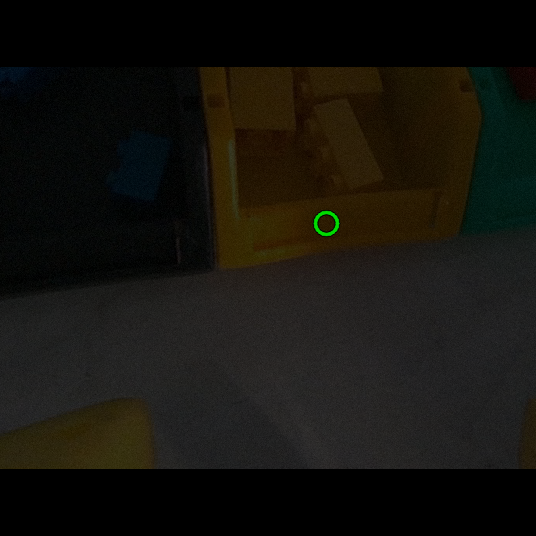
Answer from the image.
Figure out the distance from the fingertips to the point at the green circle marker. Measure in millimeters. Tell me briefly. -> Roughly 191mm.
